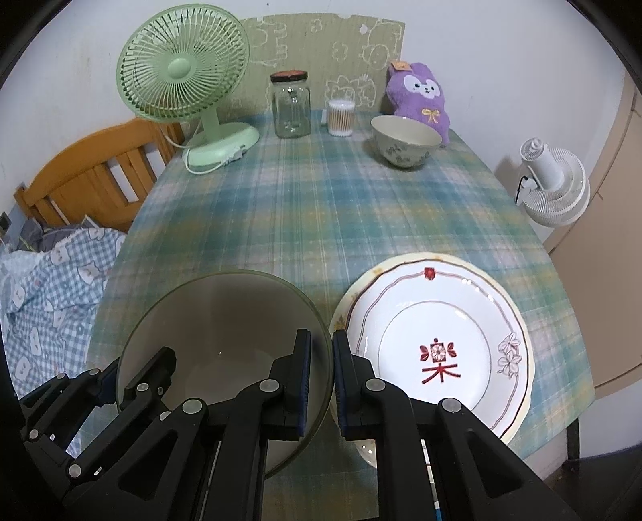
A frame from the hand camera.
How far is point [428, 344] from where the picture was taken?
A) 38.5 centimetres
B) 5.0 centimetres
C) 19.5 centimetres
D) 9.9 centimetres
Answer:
C) 19.5 centimetres
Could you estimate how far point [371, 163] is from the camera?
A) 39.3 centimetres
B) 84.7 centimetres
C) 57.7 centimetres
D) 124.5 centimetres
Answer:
A) 39.3 centimetres
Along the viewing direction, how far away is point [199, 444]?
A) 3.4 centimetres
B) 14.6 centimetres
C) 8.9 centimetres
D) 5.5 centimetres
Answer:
D) 5.5 centimetres
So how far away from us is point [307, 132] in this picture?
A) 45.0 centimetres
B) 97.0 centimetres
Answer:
A) 45.0 centimetres
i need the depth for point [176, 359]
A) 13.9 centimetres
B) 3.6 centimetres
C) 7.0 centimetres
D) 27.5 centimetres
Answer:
A) 13.9 centimetres
